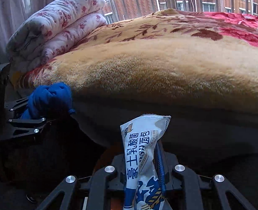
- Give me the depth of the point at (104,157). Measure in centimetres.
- 36.8 cm
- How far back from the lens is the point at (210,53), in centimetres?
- 16.7 cm
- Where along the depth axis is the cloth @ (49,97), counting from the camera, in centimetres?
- 16.1 cm
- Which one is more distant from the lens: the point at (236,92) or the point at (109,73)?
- the point at (109,73)
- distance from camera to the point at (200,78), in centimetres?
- 14.6 cm
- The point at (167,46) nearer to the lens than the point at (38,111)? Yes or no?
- no
